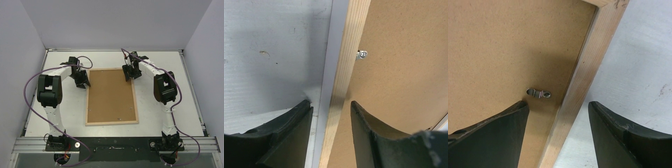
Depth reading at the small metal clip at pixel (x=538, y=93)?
Its depth is about 0.147 m.

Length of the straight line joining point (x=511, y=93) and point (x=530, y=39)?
My estimate is 0.060 m.

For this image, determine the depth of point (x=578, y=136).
0.178 m, roughly.

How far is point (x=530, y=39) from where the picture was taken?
Estimated at 0.127 m.

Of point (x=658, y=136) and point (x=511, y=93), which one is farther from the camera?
That would be point (x=511, y=93).

